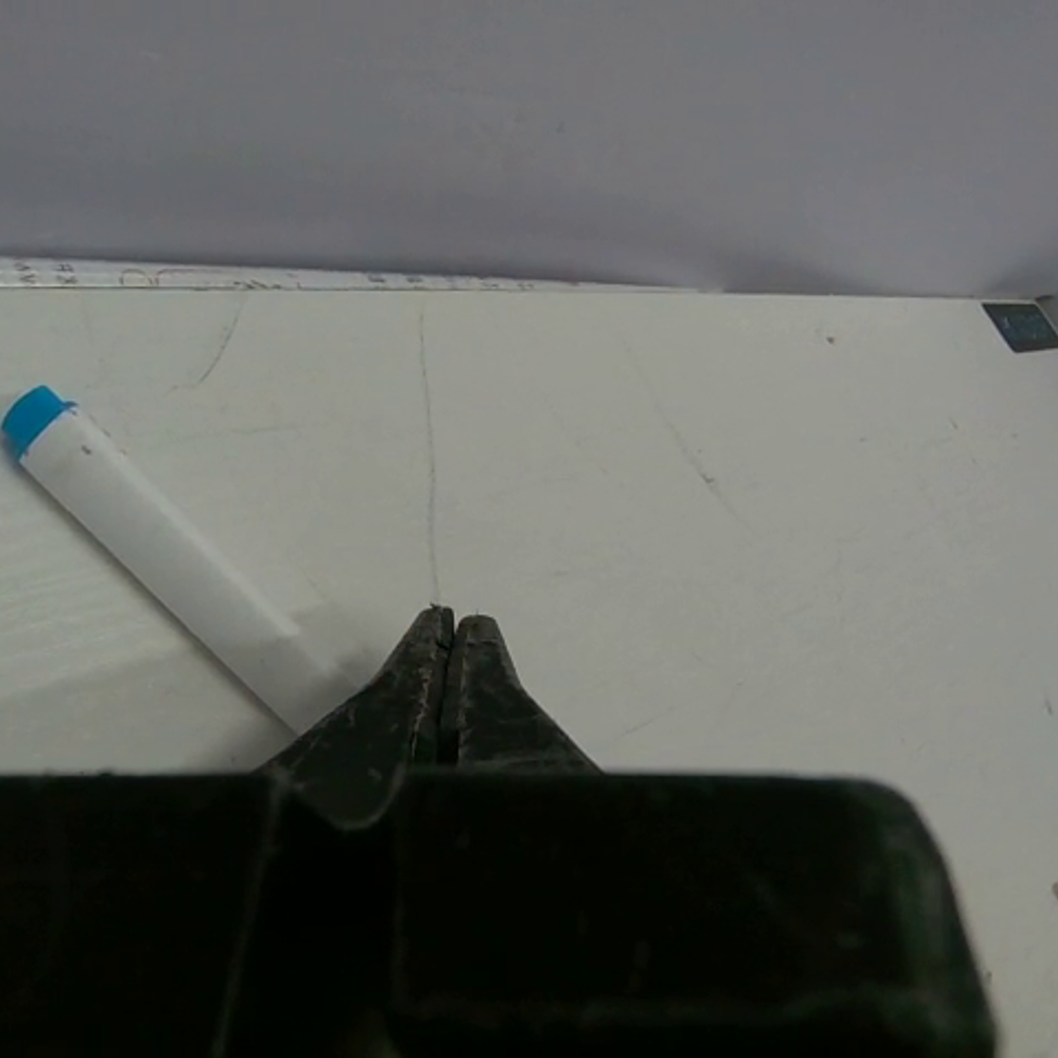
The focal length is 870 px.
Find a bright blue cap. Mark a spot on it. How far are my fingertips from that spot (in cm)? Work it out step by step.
Where the fingertips would meet: pixel (459, 635), depth ≈ 14.9 cm
Bright blue cap: pixel (38, 406), depth ≈ 13.9 cm
Ahead = object depth − fingertip depth = 13.9 − 14.9 = -1.0 cm
Right of the fingertips ≈ -6.8 cm
Down from the fingertips ≈ -3.8 cm
Distance = √(ahead² + right² + down²) = √((-1.0)² + (-6.8)² + (-3.8)²) = 7.9 cm
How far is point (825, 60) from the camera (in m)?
0.23
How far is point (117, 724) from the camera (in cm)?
13.0
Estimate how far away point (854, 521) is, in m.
0.29
